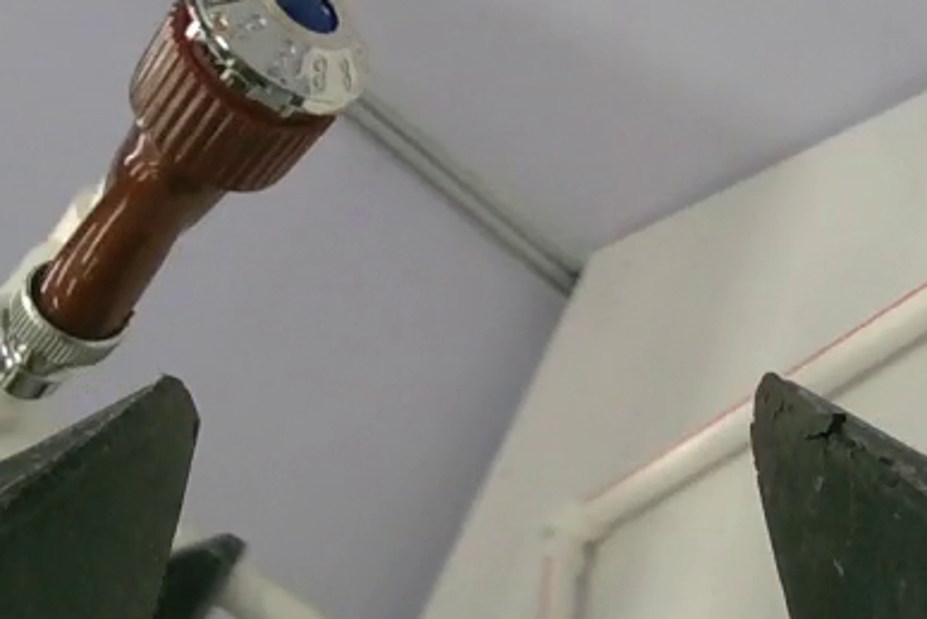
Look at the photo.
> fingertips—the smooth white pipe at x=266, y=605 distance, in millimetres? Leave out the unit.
368
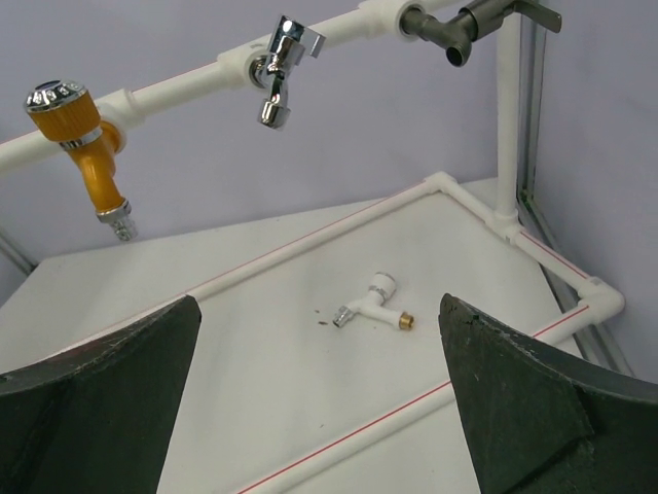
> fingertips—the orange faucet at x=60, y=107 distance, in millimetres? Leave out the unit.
226
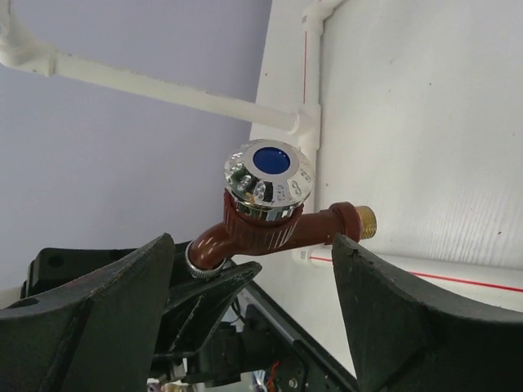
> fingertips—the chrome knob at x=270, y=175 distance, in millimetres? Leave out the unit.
36
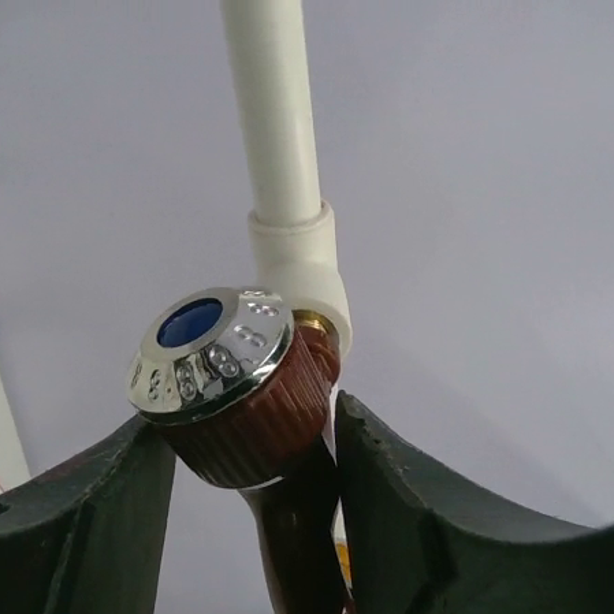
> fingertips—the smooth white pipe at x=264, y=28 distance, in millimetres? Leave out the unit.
114
